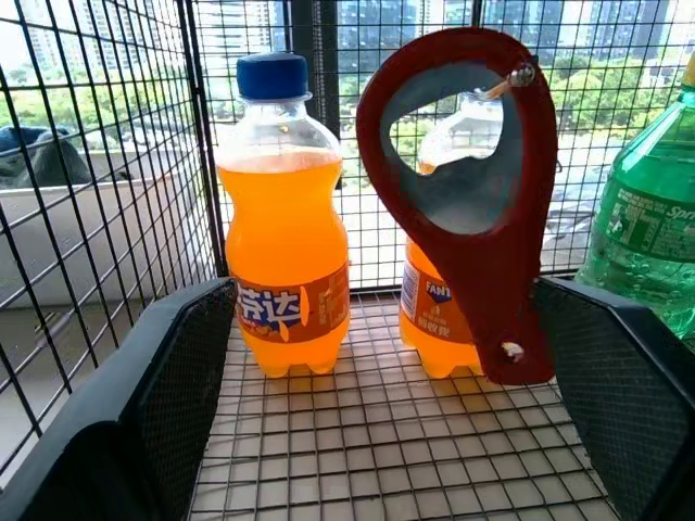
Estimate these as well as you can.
Say the depth of pixel (443, 383).
A. 48.9 cm B. 27.8 cm C. 86.1 cm D. 151.4 cm
-> B
Is pixel (412, 432) farther from the camera than pixel (655, 472), or is it the other way around?
A. pixel (412, 432) B. pixel (655, 472)
-> A
How do pixel (247, 318) and pixel (359, 326) compare, which is closer to the camera?
A. pixel (247, 318) B. pixel (359, 326)
-> A
What is the distance between the camera and pixel (133, 352)?
A. 4.0 cm B. 2.4 cm C. 6.5 cm D. 10.8 cm
-> C
In this image, is pixel (177, 345) over 20 cm away from the camera?
A. Yes B. No
-> B
How far apart, point to point, are pixel (247, 318) and pixel (443, 383)?
A. 8.6 cm B. 20.5 cm C. 13.3 cm
-> C
Pixel (359, 326) from pixel (133, 352), distance?
A. 14.9 cm B. 52.5 cm C. 28.0 cm
-> C
